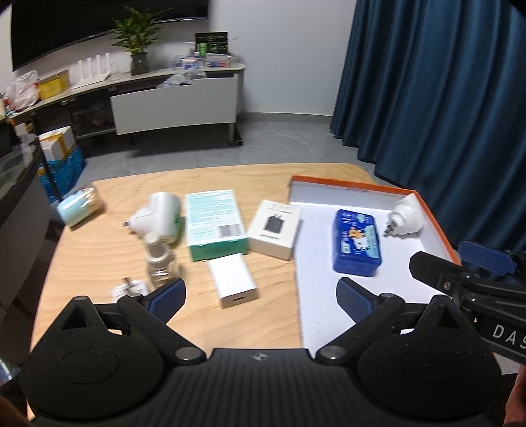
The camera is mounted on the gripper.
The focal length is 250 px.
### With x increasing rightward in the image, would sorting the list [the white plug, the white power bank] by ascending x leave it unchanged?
No.

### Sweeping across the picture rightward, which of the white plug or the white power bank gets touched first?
The white power bank.

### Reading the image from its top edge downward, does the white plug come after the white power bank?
No.

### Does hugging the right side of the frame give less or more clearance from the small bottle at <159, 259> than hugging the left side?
More.

